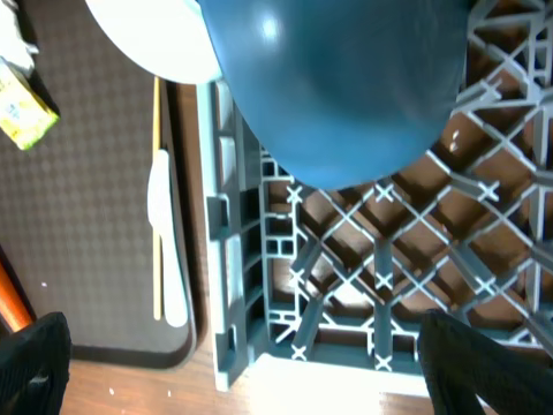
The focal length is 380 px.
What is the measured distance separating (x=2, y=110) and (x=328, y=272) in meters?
0.364

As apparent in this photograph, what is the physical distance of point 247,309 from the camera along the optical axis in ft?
0.984

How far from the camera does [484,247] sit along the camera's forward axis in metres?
0.296

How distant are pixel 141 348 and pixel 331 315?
0.214 metres

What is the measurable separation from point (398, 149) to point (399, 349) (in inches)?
8.75

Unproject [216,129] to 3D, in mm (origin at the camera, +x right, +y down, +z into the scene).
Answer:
(-40, -51, 242)

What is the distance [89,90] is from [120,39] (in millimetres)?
200

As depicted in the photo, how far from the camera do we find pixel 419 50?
0.494 ft

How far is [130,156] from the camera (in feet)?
1.185

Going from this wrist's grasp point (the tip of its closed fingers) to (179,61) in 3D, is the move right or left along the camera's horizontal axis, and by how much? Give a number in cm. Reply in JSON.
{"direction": "left", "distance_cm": 4.7}

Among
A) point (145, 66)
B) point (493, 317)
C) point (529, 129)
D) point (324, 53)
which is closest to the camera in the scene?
point (324, 53)

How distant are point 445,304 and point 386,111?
21.6cm

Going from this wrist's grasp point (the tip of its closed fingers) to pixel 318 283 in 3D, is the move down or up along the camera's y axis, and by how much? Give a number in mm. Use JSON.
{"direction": "down", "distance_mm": 32}

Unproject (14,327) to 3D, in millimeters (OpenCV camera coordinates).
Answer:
(-311, 143, 417)

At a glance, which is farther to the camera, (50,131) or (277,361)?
(50,131)

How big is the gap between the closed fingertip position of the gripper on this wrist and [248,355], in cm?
22.2

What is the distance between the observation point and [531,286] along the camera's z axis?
28.5 centimetres

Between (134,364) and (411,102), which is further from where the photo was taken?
(134,364)

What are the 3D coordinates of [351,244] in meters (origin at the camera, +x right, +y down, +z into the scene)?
(0.063, 0.032, 0.322)

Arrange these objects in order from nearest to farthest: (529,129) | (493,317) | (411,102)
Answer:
(411,102) → (529,129) → (493,317)

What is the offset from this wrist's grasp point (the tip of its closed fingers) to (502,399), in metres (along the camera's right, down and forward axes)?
(0.051, 0.002, -0.021)

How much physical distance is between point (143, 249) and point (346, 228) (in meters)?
0.203

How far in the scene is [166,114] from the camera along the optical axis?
0.337 metres

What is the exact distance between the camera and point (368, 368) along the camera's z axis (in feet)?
1.015

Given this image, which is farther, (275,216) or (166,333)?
(166,333)

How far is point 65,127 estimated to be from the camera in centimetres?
37.6

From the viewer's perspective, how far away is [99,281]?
1.299 ft
